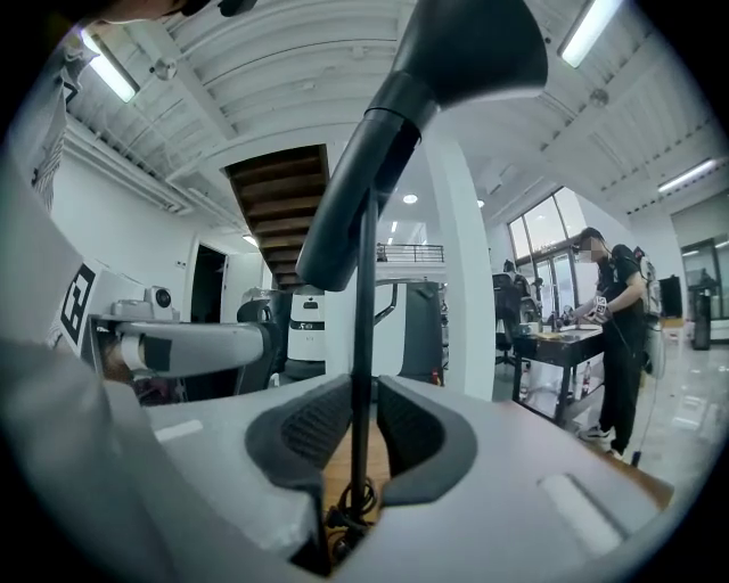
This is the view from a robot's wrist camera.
> I want to know how far point (329, 166) is from the camera. Answer in feet.
5.9 ft
> Point (502, 180) — depth, in feet?
13.5 ft
> Of the stem @ (362, 342) and point (390, 233), which lies nearer to the camera?
the stem @ (362, 342)
> The stem @ (362, 342) from point (496, 223), distance, in feet?
29.2 ft
> Of point (496, 223) and point (442, 186), which is a longer way from the camera?
point (496, 223)
